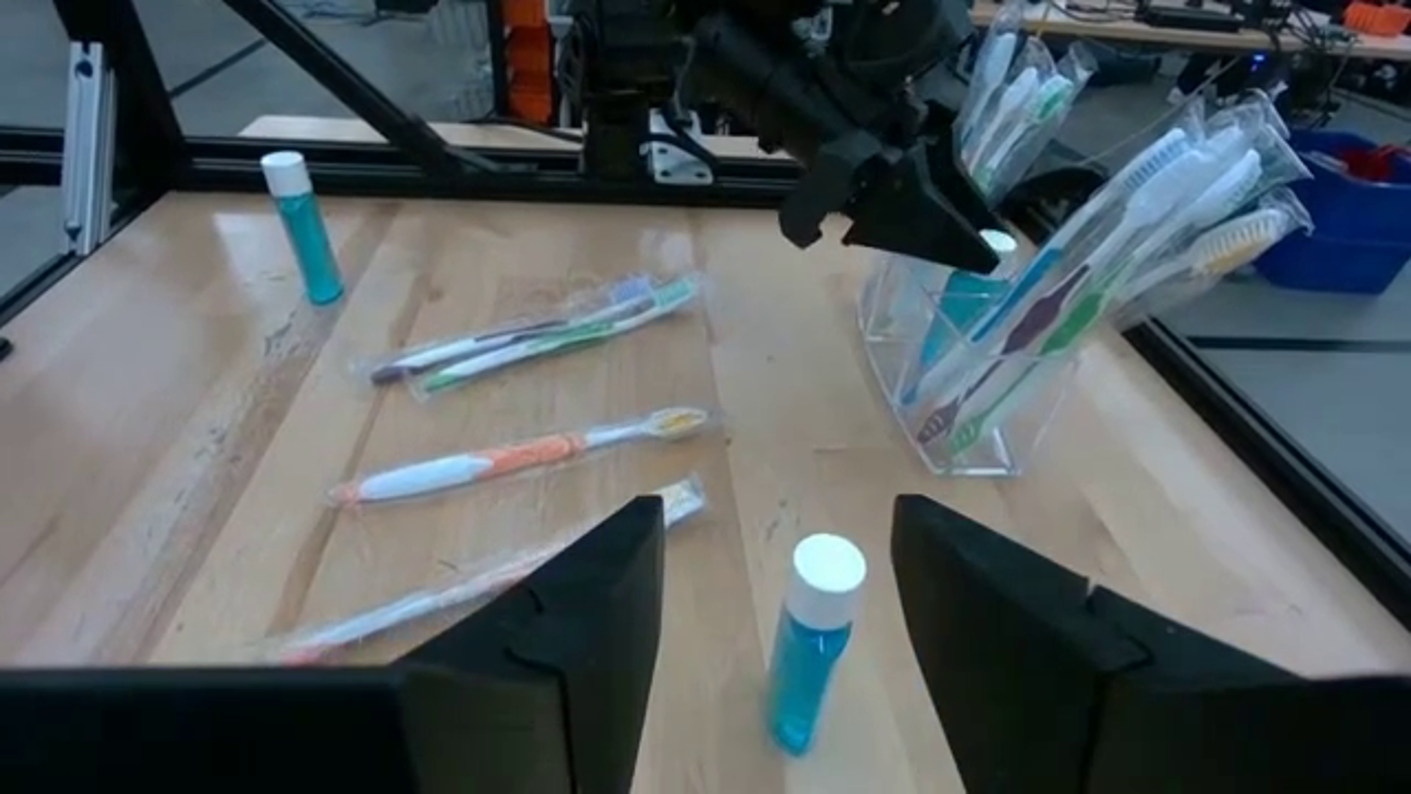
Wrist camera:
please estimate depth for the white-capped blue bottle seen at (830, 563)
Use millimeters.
215 mm

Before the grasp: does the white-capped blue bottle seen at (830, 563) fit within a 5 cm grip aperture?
yes

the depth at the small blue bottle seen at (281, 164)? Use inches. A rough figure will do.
16 in

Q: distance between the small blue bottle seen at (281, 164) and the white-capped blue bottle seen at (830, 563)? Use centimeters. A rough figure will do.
39 cm

